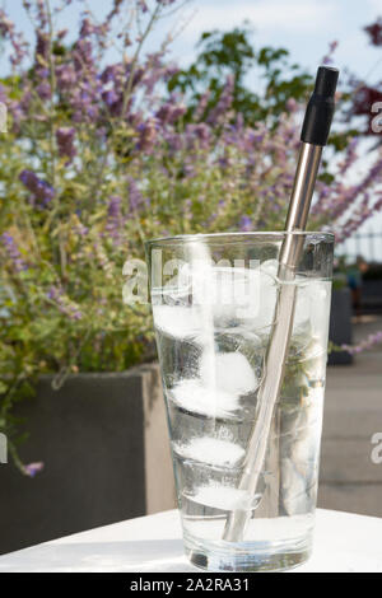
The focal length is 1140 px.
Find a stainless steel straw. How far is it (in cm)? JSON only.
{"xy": [288, 292], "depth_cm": 52.8}
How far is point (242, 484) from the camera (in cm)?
52.3
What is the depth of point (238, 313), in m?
0.524
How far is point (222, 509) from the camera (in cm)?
52.9
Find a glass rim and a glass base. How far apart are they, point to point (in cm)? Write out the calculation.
Glass rim: pixel (238, 237), depth ≈ 51.9 cm
Glass base: pixel (247, 555), depth ≈ 52.6 cm
Difference across the image ≈ 14.6 cm
Depth difference = 52.6 − 51.9 = 0.7 cm
Total distance = √(difference across the image² + depth difference²) = √(14.6² + 0.7²) = 14.6 cm
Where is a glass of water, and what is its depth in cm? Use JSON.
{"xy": [228, 388], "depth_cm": 52.3}
